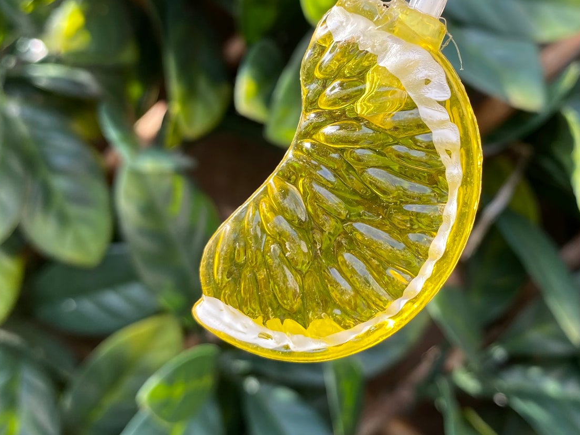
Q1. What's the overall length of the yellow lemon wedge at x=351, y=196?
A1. 1.8 in

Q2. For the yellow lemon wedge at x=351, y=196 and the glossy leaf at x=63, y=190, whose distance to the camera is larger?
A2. The glossy leaf

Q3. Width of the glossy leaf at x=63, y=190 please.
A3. 0.7 in

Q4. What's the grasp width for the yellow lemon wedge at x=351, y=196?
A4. 1.0 in

